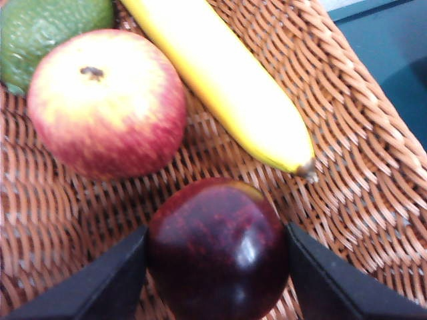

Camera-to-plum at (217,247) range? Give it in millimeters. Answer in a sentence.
The plum at (217,247) is at a depth of 98 millimetres.

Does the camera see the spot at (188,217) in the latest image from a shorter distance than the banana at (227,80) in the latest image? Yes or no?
yes

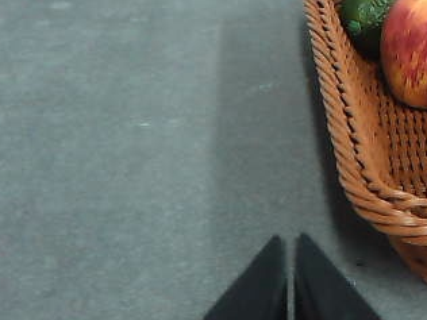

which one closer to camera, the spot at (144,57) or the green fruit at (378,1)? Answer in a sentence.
Of the spot at (144,57) and the green fruit at (378,1), the one in front from the camera's view is the green fruit at (378,1).

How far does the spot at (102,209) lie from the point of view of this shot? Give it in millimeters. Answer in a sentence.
The spot at (102,209) has a depth from the camera of 318 millimetres.

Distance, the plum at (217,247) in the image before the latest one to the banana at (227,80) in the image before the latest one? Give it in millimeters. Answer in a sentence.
A string stretched from the plum at (217,247) in the image before the latest one to the banana at (227,80) in the image before the latest one would measure 92 millimetres.

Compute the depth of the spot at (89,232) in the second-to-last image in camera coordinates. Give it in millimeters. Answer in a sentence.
Measured from the camera, the spot at (89,232) in the second-to-last image is 170 millimetres away.

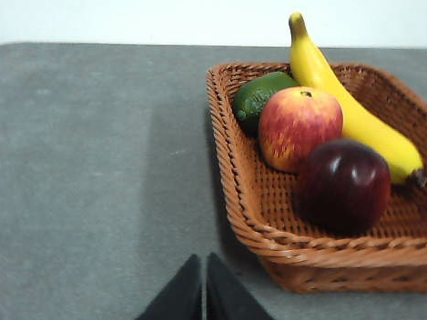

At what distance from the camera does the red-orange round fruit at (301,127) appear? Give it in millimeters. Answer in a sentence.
Measured from the camera, the red-orange round fruit at (301,127) is 327 millimetres away.

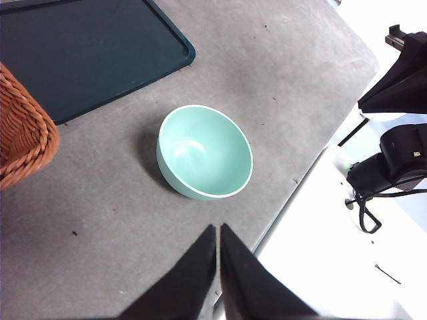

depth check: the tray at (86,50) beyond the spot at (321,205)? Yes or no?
no

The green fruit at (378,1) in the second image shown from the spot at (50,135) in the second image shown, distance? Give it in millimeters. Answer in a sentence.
From the green fruit at (378,1) in the second image shown to the spot at (50,135) in the second image shown it is 213 millimetres.

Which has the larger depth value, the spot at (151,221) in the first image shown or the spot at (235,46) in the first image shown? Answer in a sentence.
In terms of distance to the camera, between the spot at (151,221) in the first image shown and the spot at (235,46) in the first image shown the larger belongs to the spot at (235,46) in the first image shown.

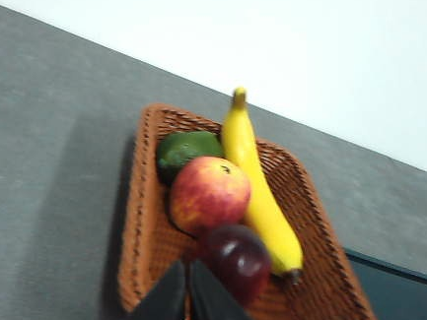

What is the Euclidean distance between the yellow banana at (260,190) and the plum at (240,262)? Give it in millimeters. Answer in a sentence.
The distance from the yellow banana at (260,190) to the plum at (240,262) is 126 millimetres.

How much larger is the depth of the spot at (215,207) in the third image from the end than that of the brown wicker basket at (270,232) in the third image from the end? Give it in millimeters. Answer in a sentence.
Relative to the camera, the spot at (215,207) in the third image from the end is deeper than the brown wicker basket at (270,232) in the third image from the end by 116 millimetres.

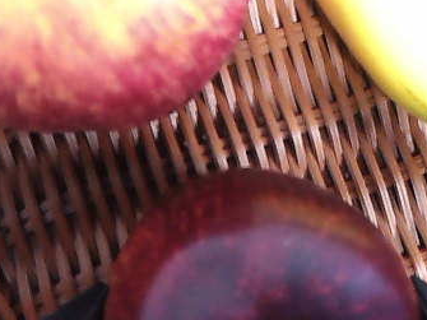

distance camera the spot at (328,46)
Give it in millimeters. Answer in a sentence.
In camera coordinates, the spot at (328,46) has a depth of 154 millimetres.

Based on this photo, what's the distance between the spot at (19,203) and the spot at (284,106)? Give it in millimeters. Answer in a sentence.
Measured point to point, the spot at (19,203) and the spot at (284,106) are 72 millimetres apart.

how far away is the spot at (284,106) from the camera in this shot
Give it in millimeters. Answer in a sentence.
The z-distance from the camera to the spot at (284,106) is 154 millimetres.

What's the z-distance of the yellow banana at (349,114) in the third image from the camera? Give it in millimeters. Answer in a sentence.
Relative to the camera, the yellow banana at (349,114) in the third image sits at a depth of 375 millimetres.

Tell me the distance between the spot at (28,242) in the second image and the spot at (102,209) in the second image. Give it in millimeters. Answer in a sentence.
The vector from the spot at (28,242) in the second image to the spot at (102,209) in the second image has a length of 36 millimetres.

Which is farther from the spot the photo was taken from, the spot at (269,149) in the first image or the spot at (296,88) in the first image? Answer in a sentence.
Of the spot at (269,149) in the first image and the spot at (296,88) in the first image, the one farther from the camera is the spot at (296,88) in the first image.

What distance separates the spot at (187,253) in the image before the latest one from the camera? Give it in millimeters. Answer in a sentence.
The estimated depth of the spot at (187,253) in the image before the latest one from the camera is 383 millimetres.

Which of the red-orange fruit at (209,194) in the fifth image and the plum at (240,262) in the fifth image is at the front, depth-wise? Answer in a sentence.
Of the plum at (240,262) in the fifth image and the red-orange fruit at (209,194) in the fifth image, the one nearer the lens is the plum.

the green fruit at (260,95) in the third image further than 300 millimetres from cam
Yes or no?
yes

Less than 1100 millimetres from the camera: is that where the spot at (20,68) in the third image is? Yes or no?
yes

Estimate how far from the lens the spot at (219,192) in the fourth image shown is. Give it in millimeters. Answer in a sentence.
The depth of the spot at (219,192) in the fourth image shown is 366 millimetres.

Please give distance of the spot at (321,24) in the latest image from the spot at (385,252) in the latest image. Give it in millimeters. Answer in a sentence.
As the crow flies, the spot at (321,24) in the latest image to the spot at (385,252) in the latest image is 75 millimetres.

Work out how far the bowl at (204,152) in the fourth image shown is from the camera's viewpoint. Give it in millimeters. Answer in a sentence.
The bowl at (204,152) in the fourth image shown lies at roughly 408 millimetres from the camera.

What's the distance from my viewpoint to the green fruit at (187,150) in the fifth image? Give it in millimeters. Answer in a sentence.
The camera's distance to the green fruit at (187,150) in the fifth image comes out to 426 millimetres.

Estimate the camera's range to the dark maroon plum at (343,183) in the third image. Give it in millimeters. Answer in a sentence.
Seen from the camera, the dark maroon plum at (343,183) in the third image lies at a depth of 271 millimetres.

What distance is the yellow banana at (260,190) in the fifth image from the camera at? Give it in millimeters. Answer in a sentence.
From where the picture was taken, the yellow banana at (260,190) in the fifth image is about 435 millimetres away.

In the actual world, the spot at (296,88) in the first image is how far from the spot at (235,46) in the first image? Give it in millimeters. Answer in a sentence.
The 3D distance between the spot at (296,88) in the first image and the spot at (235,46) in the first image comes to 42 millimetres.

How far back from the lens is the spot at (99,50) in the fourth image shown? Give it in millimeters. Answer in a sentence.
Measured from the camera, the spot at (99,50) in the fourth image shown is 399 millimetres away.

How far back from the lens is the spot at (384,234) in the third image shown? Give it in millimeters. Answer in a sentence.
The range from the camera to the spot at (384,234) in the third image shown is 300 millimetres.

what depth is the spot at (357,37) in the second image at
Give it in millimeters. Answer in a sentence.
Judging by eye, the spot at (357,37) in the second image is 376 millimetres from the camera.

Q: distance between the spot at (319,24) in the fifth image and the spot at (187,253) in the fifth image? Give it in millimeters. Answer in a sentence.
The direct distance between the spot at (319,24) in the fifth image and the spot at (187,253) in the fifth image works out to 484 millimetres.

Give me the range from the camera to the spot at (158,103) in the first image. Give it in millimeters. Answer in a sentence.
The spot at (158,103) in the first image sits 133 millimetres from the camera.

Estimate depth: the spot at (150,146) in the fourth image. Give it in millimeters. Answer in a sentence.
The spot at (150,146) in the fourth image sits 380 millimetres from the camera.

